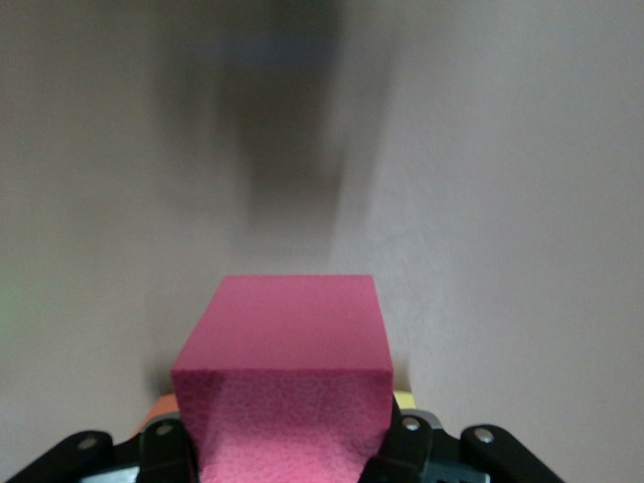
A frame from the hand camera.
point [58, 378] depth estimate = 0.318 metres
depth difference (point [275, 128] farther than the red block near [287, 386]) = 0.153 metres
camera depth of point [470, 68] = 0.242 metres
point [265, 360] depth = 0.106 metres
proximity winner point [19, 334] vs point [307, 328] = point [307, 328]
